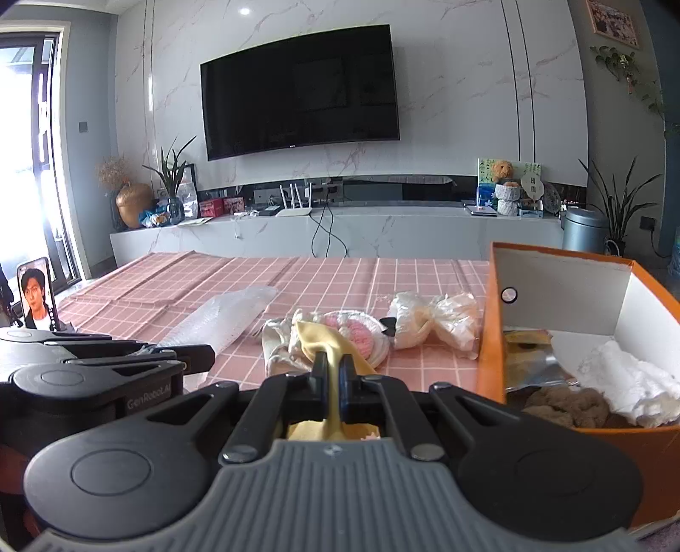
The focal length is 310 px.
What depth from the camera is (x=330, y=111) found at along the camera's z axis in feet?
5.11

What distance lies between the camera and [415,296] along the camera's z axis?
0.37 meters

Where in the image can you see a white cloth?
(628,377)

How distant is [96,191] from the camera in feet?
6.60

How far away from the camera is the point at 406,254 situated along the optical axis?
1.63m

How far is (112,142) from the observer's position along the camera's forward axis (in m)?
2.02

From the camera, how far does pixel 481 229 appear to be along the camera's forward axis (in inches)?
57.91

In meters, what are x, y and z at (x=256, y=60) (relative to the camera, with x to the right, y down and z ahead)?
(-0.465, -1.343, 1.499)

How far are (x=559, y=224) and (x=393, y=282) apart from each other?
1399 mm

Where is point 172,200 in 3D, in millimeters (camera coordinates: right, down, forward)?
(-1116, -592, 1932)

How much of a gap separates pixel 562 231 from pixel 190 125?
2.42 metres

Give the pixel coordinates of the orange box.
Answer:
(493, 322)

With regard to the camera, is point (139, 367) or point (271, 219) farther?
point (271, 219)

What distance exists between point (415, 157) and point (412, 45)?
26.89 inches

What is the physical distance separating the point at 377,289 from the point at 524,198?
1.42 metres

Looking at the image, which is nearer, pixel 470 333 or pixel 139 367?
pixel 139 367

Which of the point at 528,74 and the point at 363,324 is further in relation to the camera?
the point at 528,74

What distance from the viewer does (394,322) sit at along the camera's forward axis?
1.145ft

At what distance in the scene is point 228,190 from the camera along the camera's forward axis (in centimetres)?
199.9

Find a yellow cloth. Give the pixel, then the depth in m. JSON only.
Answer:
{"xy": [327, 344], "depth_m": 0.139}
